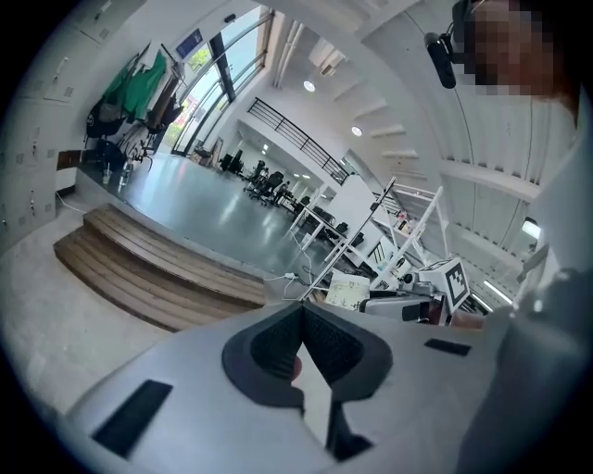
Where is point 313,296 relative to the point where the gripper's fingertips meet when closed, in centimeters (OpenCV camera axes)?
(20.0, 79.1, 168.0)

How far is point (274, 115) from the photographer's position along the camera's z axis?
542.3 centimetres

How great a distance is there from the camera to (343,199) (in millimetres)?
7049

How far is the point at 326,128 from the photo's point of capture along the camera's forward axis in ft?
20.426

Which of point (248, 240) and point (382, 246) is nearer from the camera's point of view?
point (248, 240)

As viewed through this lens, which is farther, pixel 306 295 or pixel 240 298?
pixel 306 295

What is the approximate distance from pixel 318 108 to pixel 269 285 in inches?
323.25

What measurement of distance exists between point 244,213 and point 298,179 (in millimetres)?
5549

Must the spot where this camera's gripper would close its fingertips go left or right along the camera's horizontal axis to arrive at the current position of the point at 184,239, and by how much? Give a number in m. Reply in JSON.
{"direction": "left", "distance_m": 1.047}

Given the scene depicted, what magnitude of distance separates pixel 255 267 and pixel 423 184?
30.532 feet

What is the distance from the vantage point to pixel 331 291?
0.178 meters

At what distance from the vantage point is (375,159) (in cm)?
744.2

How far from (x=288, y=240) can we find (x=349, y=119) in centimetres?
761.6

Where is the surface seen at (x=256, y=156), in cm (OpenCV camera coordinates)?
(-235.0, -435.3, 706.7)

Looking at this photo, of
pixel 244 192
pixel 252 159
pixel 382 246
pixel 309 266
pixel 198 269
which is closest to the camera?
pixel 198 269

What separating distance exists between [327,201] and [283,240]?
5.863 m

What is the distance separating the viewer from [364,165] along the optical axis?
7.899 m

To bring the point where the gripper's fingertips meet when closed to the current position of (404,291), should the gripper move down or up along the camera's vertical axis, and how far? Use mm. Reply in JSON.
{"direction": "down", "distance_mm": 46}

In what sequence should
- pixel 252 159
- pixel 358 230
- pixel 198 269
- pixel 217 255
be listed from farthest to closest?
pixel 252 159 → pixel 358 230 → pixel 217 255 → pixel 198 269

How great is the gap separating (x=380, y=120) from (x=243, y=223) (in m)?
7.222

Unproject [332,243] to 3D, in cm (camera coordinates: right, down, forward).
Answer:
(153.9, 38.9, 621.9)

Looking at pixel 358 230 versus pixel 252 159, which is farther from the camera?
pixel 252 159

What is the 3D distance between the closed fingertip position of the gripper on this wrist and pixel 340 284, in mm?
77

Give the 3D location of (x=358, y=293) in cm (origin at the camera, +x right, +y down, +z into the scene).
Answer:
(7.4, 7.3, 15.8)

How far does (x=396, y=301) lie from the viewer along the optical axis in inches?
5.60

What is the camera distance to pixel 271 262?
5.682ft

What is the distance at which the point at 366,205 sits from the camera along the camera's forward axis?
5789 millimetres
